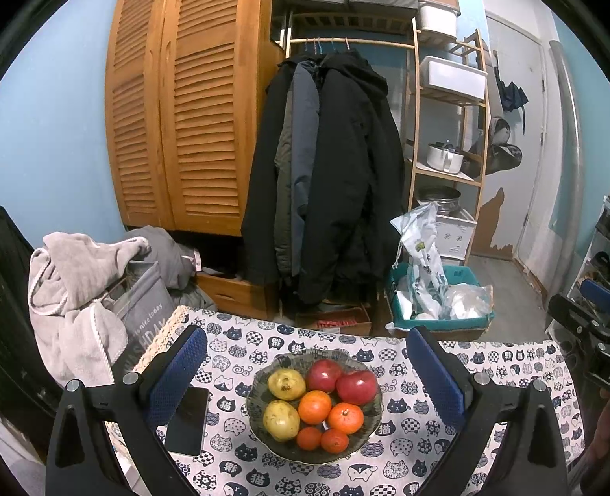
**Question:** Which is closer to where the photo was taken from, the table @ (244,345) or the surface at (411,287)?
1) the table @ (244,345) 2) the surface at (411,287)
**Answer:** 1

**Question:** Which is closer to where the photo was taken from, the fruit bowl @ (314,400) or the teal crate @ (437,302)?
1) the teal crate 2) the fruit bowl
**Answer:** 2

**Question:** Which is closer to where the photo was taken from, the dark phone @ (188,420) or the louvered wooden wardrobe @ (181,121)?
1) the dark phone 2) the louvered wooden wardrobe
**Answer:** 1

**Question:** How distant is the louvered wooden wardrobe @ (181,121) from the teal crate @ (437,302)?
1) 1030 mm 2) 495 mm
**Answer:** 1

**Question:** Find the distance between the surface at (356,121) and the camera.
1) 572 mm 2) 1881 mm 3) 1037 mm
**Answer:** 1

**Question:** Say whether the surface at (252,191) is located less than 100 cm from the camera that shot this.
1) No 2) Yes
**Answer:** 2

